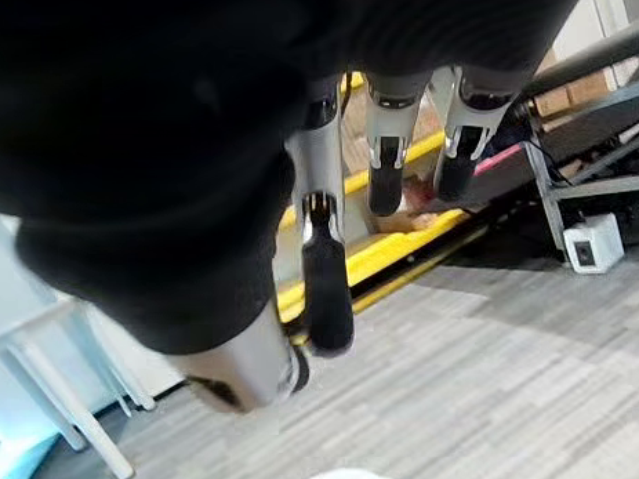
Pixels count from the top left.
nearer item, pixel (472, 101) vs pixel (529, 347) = pixel (472, 101)
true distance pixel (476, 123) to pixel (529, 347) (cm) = 115.7
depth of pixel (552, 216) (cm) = 135.6
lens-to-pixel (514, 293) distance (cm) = 142.5
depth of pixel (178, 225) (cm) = 7.1
